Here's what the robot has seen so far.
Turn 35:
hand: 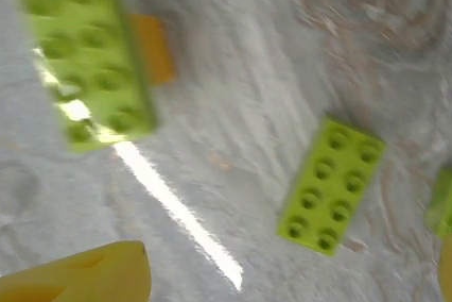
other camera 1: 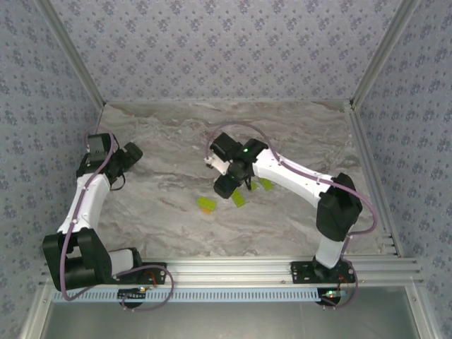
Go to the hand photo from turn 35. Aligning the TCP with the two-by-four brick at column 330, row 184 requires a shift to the right.
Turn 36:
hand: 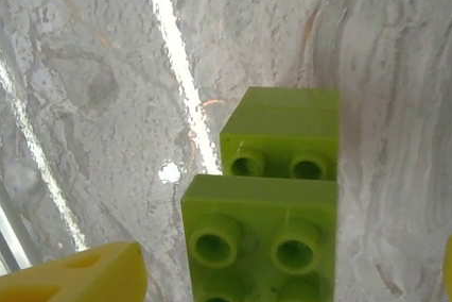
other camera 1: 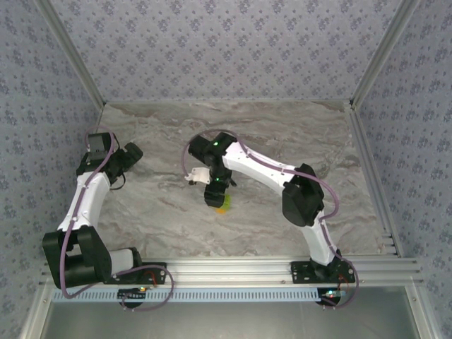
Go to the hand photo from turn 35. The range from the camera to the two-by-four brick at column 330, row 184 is 8 inches.
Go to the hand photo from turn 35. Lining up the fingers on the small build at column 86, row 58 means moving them 3 inches left and 1 inch up.
